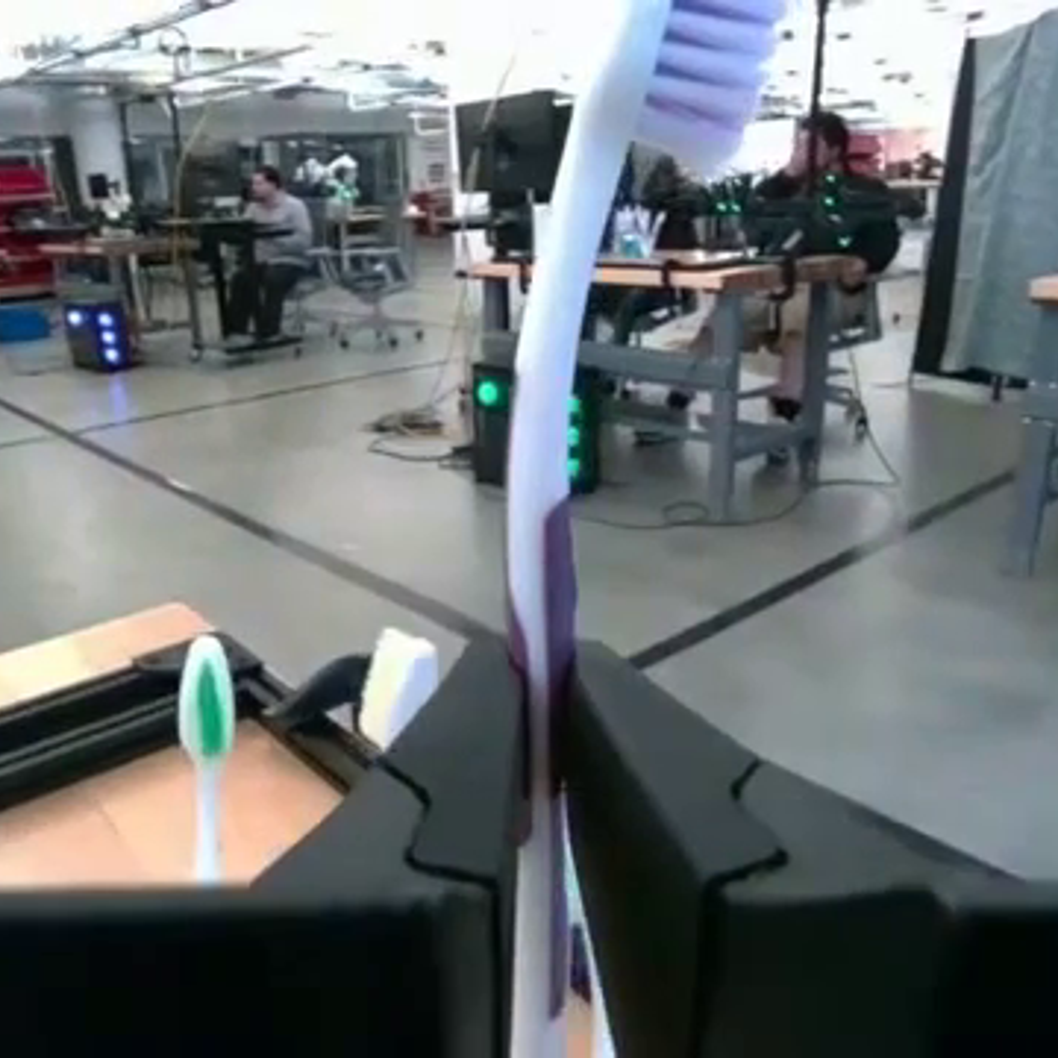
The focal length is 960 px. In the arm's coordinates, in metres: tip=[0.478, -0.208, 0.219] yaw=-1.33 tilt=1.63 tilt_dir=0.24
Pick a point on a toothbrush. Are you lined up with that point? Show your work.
Toothbrush: at (204, 706)
Where the gripper would land if lowered straight down: (549, 683)
Error right in the picture ≈ -0.079 m
Error up in the picture ≈ 0.116 m, ignoring height (the point only appears below the landing spot because of the viewpoint)
Picture right, in the arm's axes = (cos(yaw), sin(yaw)) = (cos(-1.33), sin(-1.33)) = (0.238, -0.971)
Picture up, in the arm's axes = (-sin(yaw), cos(yaw)) = (0.971, 0.238)
Move = error right * picture right + error up * picture up = -0.079 * (0.238, -0.971) + 0.116 * (0.971, 0.238) = (0.094, 0.104) m
Goal = tip + move = (0.478, -0.208) + (0.094, 0.104) = (0.572, -0.104) m
Distance to move = sqrt(0.094^2 + 0.104^2) = 0.140 m
Lined up (within 0.02 m)? 0.140 >= 0.02, so no
